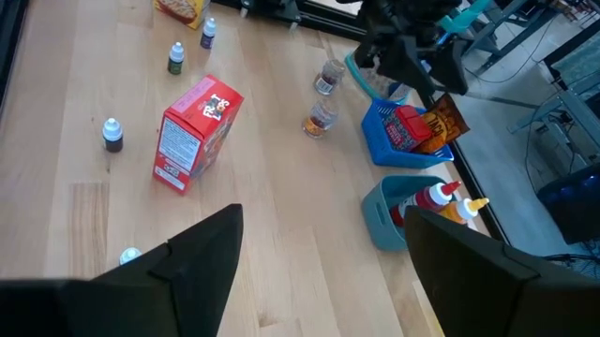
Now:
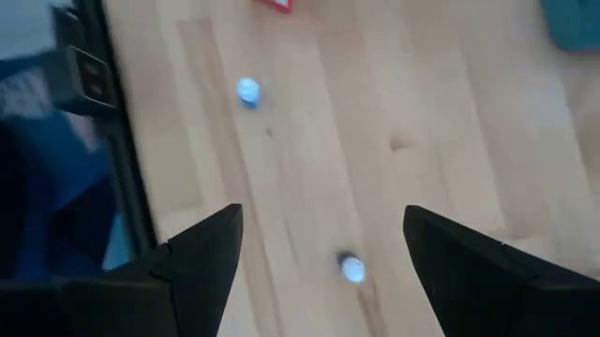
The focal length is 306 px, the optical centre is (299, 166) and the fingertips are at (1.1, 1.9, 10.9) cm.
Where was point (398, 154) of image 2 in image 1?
[265, 331]
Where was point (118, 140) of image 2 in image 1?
out of view
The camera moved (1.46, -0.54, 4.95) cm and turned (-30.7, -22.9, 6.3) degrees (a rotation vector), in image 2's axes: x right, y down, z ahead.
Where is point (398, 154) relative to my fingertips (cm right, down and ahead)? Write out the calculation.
Match in image 1: (265, 331)
Lens distortion: small
Corrected for the turn = (265, 331) rotated by (30.7, 22.9, -6.3) degrees = (398, 150)
Parallax in y = 150 - 154 = -4 px, too small to triangulate
Depth: about 29.7 cm
Right of the camera = (x - centre x) * depth / focal length = (398 - 299) * 29.7 / 306 = 9.6 cm
Down from the camera = (y - centre y) * depth / focal length = (154 - 166) * 29.7 / 306 = -1.2 cm
From the fingertips = (right, down, depth) - fingertips = (9.6, -1.2, 29.7) - (1.1, 1.9, 10.9) = (8.5, -3.1, 18.8) cm
Between the fingers? no
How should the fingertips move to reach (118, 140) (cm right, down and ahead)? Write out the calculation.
Match in image 1: out of view, so can't triangulate
Depth: about 28.2 cm
Right of the camera = (x - centre x) * depth / focal length = (118 - 299) * 28.2 / 306 = -16.7 cm
Down from the camera = (y - centre y) * depth / focal length = (140 - 166) * 28.2 / 306 = -2.4 cm
From the fingertips = (right, down, depth) - fingertips = (-16.7, -2.4, 28.2) - (1.1, 1.9, 10.9) = (-17.8, -4.3, 17.3) cm
Between the fingers? no
